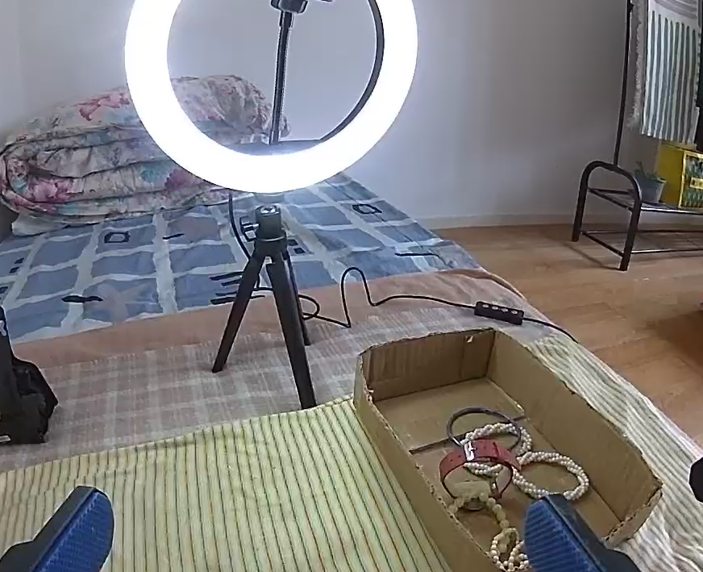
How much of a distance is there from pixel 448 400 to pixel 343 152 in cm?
26.3

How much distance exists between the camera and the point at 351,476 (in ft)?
1.307

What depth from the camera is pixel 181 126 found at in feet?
1.193

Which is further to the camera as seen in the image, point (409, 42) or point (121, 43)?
point (121, 43)

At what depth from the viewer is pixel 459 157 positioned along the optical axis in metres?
1.962

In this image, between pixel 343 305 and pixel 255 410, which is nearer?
pixel 255 410

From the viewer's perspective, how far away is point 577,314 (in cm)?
143.1

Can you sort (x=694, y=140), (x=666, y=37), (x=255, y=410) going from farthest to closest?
(x=694, y=140) > (x=666, y=37) > (x=255, y=410)

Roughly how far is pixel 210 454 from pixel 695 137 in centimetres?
261.2

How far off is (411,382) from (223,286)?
0.403 m

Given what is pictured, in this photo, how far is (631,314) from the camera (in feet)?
4.752

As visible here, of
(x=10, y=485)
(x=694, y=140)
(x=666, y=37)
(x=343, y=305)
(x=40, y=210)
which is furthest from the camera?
(x=694, y=140)

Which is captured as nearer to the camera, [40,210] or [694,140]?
[40,210]

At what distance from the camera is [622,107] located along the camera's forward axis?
1704 mm

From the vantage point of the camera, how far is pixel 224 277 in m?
0.811

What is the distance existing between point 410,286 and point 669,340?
1055mm

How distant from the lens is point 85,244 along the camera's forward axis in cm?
96.8

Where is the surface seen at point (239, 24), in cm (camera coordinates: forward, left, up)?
(147.8, 35.4, 89.0)

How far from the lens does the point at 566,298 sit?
1.528 metres

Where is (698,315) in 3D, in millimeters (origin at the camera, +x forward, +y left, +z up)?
(1469, -1251, -60)

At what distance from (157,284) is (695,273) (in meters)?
2.131

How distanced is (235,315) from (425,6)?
5.314 ft

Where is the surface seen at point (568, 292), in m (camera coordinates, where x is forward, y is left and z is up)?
(1.568, -0.733, -0.004)
